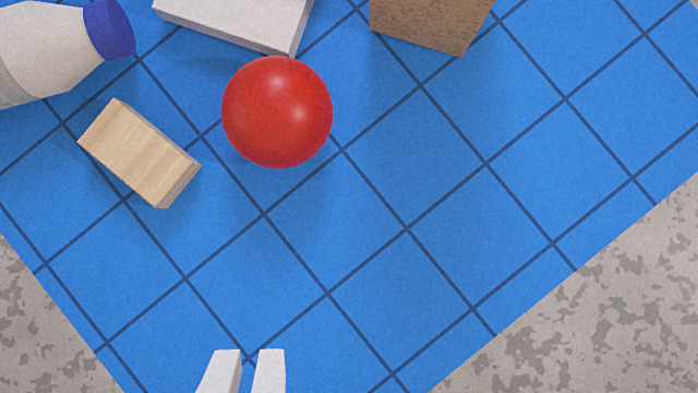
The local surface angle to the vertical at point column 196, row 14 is 89 degrees.
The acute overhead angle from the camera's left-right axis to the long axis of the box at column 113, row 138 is 39 degrees.
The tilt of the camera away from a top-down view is 3 degrees.
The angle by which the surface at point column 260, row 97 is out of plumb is 81 degrees.
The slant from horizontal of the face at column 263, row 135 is 34 degrees.
